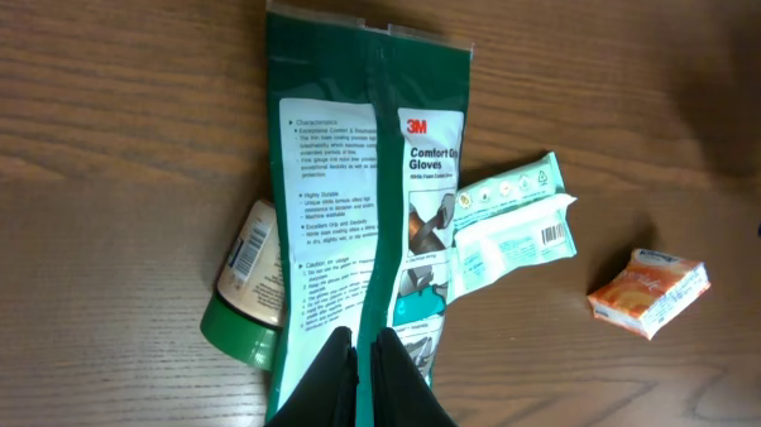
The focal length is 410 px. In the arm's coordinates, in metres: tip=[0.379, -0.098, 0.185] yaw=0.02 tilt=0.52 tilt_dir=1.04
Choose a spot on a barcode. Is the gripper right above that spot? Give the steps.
Barcode: pixel (248, 255)
Where the gripper would land: (293, 271)
Gap right in the image: about -0.021 m
Gap up in the image: about 0.003 m
Image right, in the arm's axes = (cos(yaw), sin(yaw)) = (cos(0.02), sin(0.02)) = (1.000, 0.020)
Image up, in the arm's axes = (-sin(yaw), cos(yaw)) = (-0.020, 1.000)
Move = gap right * image right + gap up * image up = -0.021 * (1.000, 0.020) + 0.003 * (-0.020, 1.000) = (-0.021, 0.003) m
Goal = tip + move = (0.379, -0.098) + (-0.021, 0.003) = (0.358, -0.095) m
Distance to move = sqrt((-0.021)^2 + 0.003^2) = 0.021 m
Lined up (within 0.02 m)? 0.021 >= 0.02, so no
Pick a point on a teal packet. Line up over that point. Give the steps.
Teal packet: pixel (512, 229)
Where the gripper would land: (293, 271)
Gap right in the image: about 0.169 m
Gap up in the image: about 0.013 m
Image right, in the arm's axes = (cos(yaw), sin(yaw)) = (cos(0.02), sin(0.02)) = (1.000, 0.020)
Image up, in the arm's axes = (-sin(yaw), cos(yaw)) = (-0.020, 1.000)
Move = gap right * image right + gap up * image up = 0.169 * (1.000, 0.020) + 0.013 * (-0.020, 1.000) = (0.169, 0.016) m
Goal = tip + move = (0.379, -0.098) + (0.169, 0.016) = (0.548, -0.082) m
Distance to move = sqrt(0.169^2 + 0.016^2) = 0.170 m
Already lined up (within 0.02 m)? 0.170 >= 0.02, so no
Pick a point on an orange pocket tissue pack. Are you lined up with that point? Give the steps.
Orange pocket tissue pack: pixel (661, 282)
Where the gripper would land: (293, 271)
Gap right in the image: about 0.288 m
Gap up in the image: about -0.029 m
Image right, in the arm's axes = (cos(yaw), sin(yaw)) = (cos(0.02), sin(0.02)) = (1.000, 0.020)
Image up, in the arm's axes = (-sin(yaw), cos(yaw)) = (-0.020, 1.000)
Move = gap right * image right + gap up * image up = 0.288 * (1.000, 0.020) + (-0.029) * (-0.020, 1.000) = (0.289, -0.023) m
Goal = tip + move = (0.379, -0.098) + (0.289, -0.023) = (0.668, -0.121) m
Distance to move = sqrt(0.289^2 + (-0.023)^2) = 0.290 m
Lined up (within 0.02 m)? 0.290 >= 0.02, so no
